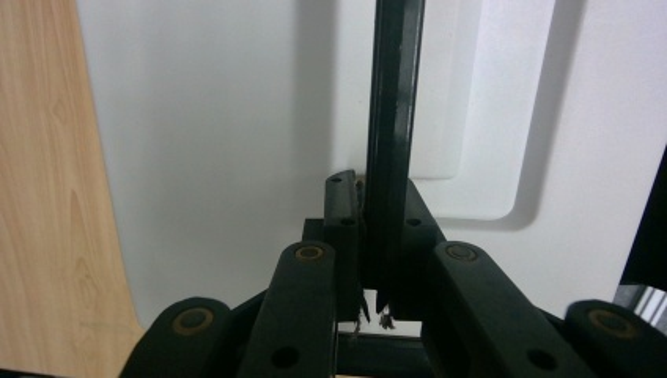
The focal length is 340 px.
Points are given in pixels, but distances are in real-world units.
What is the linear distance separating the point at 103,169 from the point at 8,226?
0.12 metres

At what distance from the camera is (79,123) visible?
30.2cm

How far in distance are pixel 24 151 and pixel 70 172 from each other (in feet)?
0.14

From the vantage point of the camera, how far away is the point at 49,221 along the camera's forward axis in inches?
13.15

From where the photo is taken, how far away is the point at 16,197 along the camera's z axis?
32.7 cm

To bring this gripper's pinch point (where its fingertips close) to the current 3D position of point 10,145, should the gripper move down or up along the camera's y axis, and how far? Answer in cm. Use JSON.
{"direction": "up", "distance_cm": 4.7}

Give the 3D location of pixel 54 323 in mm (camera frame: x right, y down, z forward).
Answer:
(-309, 148, 374)

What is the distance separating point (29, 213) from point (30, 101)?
112mm

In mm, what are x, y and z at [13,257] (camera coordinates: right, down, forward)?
(-329, 70, 348)

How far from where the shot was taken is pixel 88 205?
32.8 centimetres

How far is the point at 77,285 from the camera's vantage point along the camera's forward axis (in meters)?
0.36

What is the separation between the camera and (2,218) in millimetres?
334

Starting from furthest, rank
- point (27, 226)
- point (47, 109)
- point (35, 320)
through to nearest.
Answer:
point (35, 320)
point (27, 226)
point (47, 109)

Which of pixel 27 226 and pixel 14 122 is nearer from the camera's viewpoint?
pixel 14 122

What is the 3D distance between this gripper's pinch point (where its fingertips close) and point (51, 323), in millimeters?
438

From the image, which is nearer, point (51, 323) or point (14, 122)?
point (14, 122)

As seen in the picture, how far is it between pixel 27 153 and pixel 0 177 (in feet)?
0.13

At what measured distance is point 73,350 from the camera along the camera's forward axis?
38.6 centimetres

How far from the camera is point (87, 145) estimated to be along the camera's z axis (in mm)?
308

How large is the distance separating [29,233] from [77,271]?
58 mm

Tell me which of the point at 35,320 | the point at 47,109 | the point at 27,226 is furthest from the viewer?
the point at 35,320

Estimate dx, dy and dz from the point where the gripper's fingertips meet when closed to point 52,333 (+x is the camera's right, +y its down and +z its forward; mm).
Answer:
(-324, 153, 265)

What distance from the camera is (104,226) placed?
0.33m

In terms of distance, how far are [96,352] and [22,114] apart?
266 millimetres

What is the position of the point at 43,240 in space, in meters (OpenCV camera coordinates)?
(-0.293, 0.051, 0.341)

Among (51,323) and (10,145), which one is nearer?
(10,145)
